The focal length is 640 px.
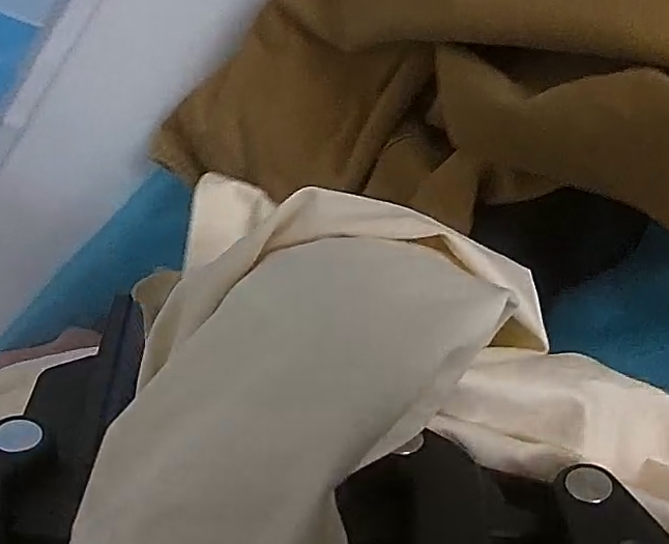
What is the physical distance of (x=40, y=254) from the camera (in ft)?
1.685

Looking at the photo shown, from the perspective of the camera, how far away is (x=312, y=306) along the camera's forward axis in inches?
3.56

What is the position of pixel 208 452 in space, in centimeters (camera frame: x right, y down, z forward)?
(-1.5, 2.2, 7.5)

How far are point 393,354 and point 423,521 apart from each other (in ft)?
0.078

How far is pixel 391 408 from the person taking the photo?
8.3 cm

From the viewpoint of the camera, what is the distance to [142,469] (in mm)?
73

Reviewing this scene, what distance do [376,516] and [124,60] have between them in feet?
1.096

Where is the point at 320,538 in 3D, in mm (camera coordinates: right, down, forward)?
(-1, 33, 74)

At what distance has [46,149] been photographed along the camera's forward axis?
0.402 metres

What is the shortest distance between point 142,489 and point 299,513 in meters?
0.019

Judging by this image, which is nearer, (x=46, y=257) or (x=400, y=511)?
(x=400, y=511)

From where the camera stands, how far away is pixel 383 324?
89 millimetres

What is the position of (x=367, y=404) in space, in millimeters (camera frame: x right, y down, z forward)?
(5, 17, 82)

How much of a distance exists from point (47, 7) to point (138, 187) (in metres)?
0.177

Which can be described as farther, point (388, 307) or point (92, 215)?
point (92, 215)

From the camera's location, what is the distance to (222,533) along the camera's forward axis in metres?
0.071

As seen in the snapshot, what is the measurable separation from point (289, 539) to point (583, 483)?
4.0 centimetres

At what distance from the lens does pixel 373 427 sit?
0.081 metres

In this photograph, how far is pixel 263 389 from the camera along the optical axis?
0.267 feet

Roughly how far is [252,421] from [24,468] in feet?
0.098
